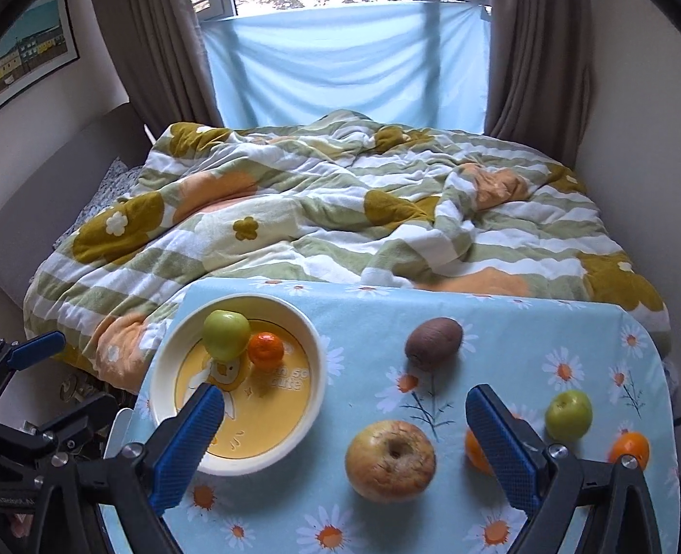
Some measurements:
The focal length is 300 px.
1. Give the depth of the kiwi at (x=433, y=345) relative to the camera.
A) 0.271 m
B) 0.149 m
A) 0.271 m
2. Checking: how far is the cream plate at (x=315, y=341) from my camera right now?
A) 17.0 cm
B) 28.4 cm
B) 28.4 cm
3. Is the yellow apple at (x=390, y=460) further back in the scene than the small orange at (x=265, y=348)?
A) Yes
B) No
B) No
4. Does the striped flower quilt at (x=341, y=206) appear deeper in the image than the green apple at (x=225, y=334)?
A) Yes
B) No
A) Yes
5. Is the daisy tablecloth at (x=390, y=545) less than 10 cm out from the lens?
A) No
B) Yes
A) No
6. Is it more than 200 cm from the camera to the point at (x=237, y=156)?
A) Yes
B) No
B) No
